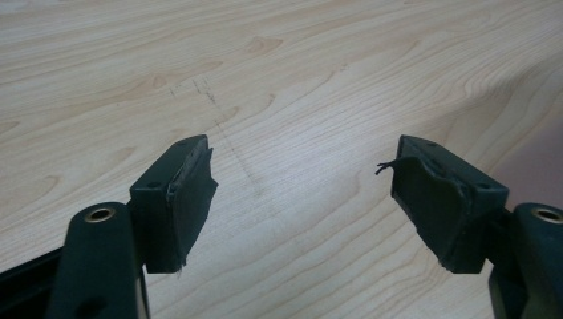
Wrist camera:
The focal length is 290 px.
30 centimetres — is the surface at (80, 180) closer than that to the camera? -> yes
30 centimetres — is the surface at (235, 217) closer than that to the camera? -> yes
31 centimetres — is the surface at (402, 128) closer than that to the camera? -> yes
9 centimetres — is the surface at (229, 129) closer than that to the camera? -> no
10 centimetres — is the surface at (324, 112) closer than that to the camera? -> no
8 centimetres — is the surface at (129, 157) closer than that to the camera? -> no
